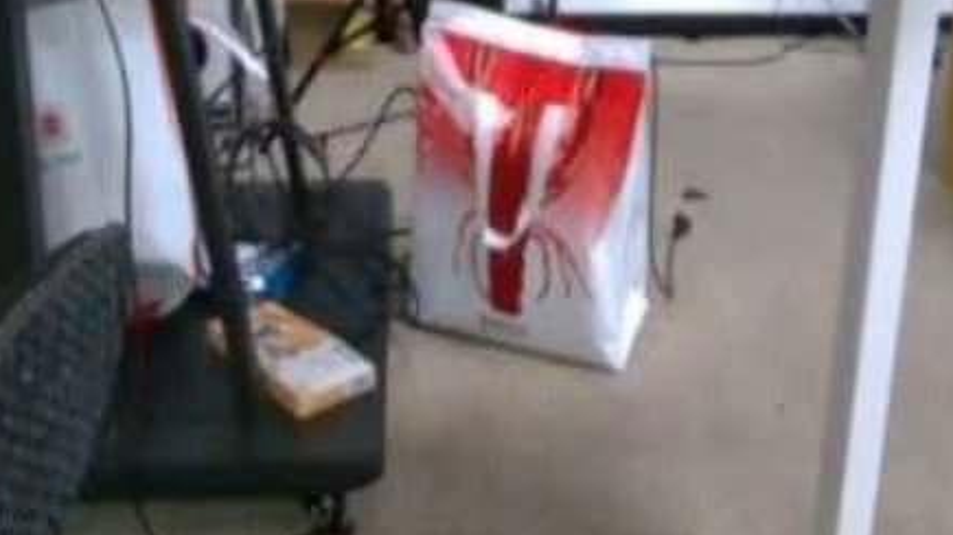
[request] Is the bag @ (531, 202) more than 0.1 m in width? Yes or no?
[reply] yes
